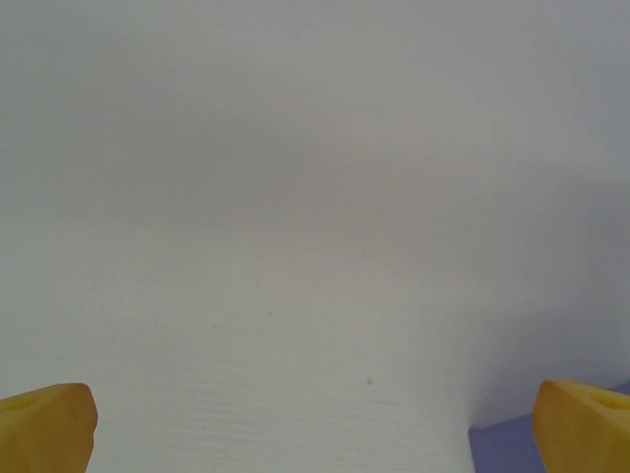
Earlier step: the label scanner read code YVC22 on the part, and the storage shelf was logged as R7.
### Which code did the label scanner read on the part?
YVC22

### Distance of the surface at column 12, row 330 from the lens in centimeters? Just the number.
20.4

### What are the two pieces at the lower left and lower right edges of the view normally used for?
They look like gripper fingers, which are used to grasp and hold objects.

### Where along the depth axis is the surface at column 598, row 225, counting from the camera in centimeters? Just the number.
35.9

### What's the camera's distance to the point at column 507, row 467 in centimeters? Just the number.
24.4

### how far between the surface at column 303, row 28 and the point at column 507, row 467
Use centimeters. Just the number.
30.2

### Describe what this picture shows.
A mostly bare, pale surface is seen between two yellow gripper fingertips, with part of a blue-purple object at the bottom right.

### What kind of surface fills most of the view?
A plain, whitish-grey surface

